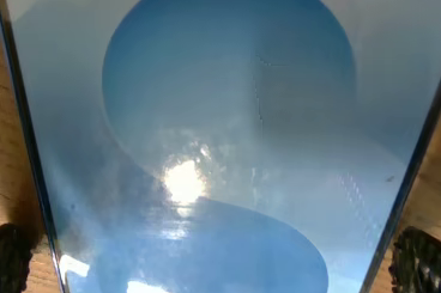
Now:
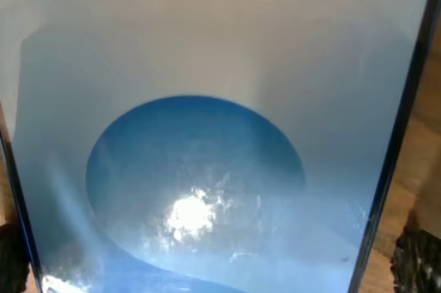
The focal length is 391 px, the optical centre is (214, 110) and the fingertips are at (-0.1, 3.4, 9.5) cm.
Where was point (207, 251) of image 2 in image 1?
[237, 168]
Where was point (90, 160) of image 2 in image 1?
[106, 58]
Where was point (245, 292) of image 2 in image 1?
[273, 218]
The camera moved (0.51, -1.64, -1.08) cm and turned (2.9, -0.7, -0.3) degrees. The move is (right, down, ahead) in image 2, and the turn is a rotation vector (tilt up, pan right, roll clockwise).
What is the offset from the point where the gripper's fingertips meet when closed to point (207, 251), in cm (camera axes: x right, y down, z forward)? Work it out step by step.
Same point in image 1: (237, 168)
Lens distortion: small
With the camera's turn undone = (237, 168) rotated by (-2.9, 0.7, 0.3) degrees = (242, 189)
Disparity in y = 189 - 251 = -62 px
Pixels from centre = 189 - 110 = 79 px
Depth = (focal length × move down - pixels from centre × move ahead) / disparity = (391 × (-1.64) - 79 × (-1.08)) / (-62) = (-641.24 - (-85.32)) / (-62) = -555.92 / (-62) = 9.0 cm
Right of the camera = (x - centre x) × depth / focal length = (207 - 214) × 9.0 / 391 = -0.2 cm
Down from the camera = (y - centre y) × depth / focal length = (251 - 110) × 9.0 / 391 = 3.2 cm
From the fingertips = (right, down, depth) - fingertips = (-0.2, 3.2, 9.0) - (-0.1, 3.4, 9.5) = (-0.1, -0.2, -0.5) cm
Is that point where the fingertips would close? yes
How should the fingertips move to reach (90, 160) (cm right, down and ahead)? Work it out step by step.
Same point in image 1: (106, 58)
Lens distortion: small
With the camera's turn undone = (106, 58) rotated by (-2.9, 0.7, 0.3) degrees = (112, 78)
Disparity in y = 78 - 160 = -82 px
Pixels from centre = 78 - 110 = -32 px
Depth = (focal length × move down - pixels from centre × move ahead) / disparity = (391 × (-1.64) - (-32) × (-1.08)) / (-82) = (-641.24 - 34.56) / (-82) = -675.8 / (-82) = 8.2 cm
Right of the camera = (x - centre x) × depth / focal length = (90 - 214) × 8.2 / 391 = -2.6 cm
Down from the camera = (y - centre y) × depth / focal length = (160 - 110) × 8.2 / 391 = 1.0 cm
From the fingertips = (right, down, depth) - fingertips = (-2.6, 1.0, 8.2) - (-0.1, 3.4, 9.5) = (-2.5, -2.4, -1.3) cm
Is that point where the fingertips would close? no
